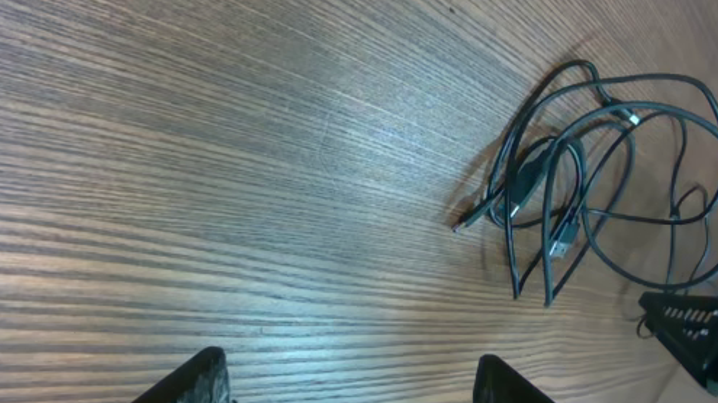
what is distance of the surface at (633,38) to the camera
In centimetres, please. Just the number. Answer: 30.9
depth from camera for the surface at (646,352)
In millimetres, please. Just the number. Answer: 665
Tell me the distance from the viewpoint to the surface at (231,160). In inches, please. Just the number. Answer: 7.0
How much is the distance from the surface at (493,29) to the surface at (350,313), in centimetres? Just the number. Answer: 16.4
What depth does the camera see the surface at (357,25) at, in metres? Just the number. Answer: 0.187
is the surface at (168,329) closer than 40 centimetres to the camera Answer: yes
